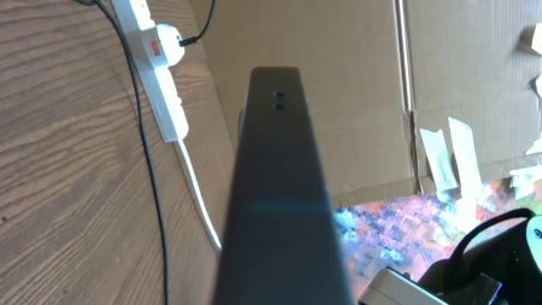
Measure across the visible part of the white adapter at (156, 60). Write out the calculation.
Real size ≈ 6.6 cm
Opposite edges: (136, 68), (183, 50)
Size in the image = sqrt((183 - 136)^2 + (68 - 50)^2) = 50 px
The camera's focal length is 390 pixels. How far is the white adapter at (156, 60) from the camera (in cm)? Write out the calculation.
Distance = focal length * real size / size in the image = 390 * 6.6 / 50 = 51.5 cm
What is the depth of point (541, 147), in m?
0.954
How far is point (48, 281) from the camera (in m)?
0.294
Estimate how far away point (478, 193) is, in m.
1.018
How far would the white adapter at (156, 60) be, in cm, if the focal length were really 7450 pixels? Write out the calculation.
Distance = focal length * real size / size in the image = 7450 * 6.6 / 50 = 983.4 cm
